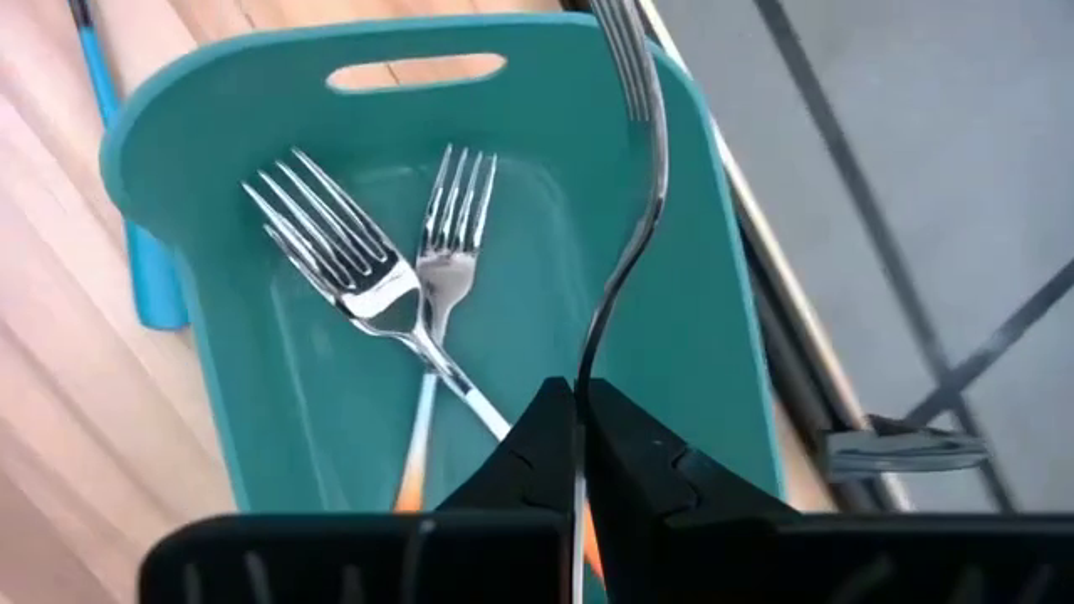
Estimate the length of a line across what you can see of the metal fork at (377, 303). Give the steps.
Physical size ≈ 2.6 cm
Endpoints: (356, 324), (413, 270)
Size in the image = √((413 − 356)² + (324 − 270)²) = 79 px
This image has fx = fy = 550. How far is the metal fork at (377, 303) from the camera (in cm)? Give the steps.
Distance from the camera = focal length × physical size ÷ size in the image = 550 × 2.6 ÷ 79 = 18.1 cm
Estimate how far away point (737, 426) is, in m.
0.16
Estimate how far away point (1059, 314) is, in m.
1.25
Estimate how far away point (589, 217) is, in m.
0.21
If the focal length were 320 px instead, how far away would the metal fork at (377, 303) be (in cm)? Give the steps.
Distance from the camera = focal length × physical size ÷ size in the image = 320 × 2.6 ÷ 79 = 10.5 cm
